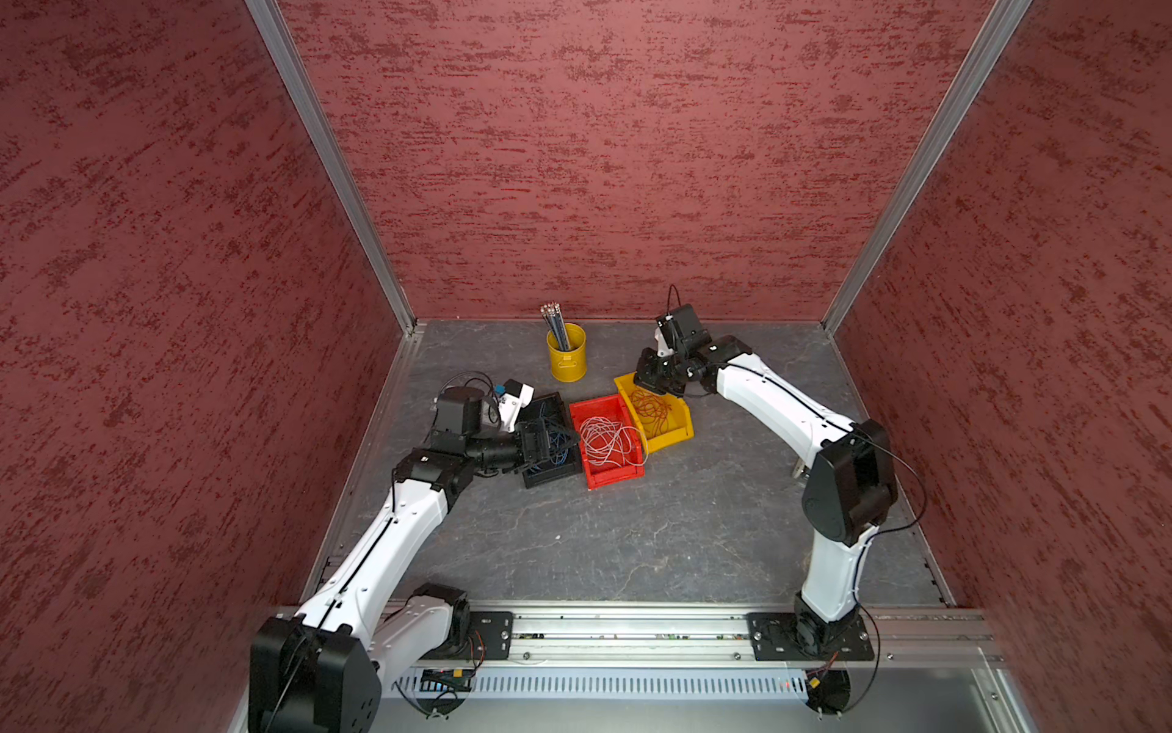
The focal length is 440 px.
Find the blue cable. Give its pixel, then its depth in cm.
(556, 440), 94.9 cm
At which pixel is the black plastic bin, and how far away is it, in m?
(563, 447), 0.697 m
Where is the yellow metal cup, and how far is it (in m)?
(571, 365), 1.044 m
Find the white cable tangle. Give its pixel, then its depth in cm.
(626, 513), 89.8 cm
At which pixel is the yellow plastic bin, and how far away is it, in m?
(664, 419), 1.037 m
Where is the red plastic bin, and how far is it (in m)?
(612, 449), 0.972 m
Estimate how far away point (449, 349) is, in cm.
118.2
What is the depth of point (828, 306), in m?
1.236
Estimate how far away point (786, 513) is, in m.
0.903
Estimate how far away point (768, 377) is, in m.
0.594
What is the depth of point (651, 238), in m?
1.060
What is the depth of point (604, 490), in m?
0.926
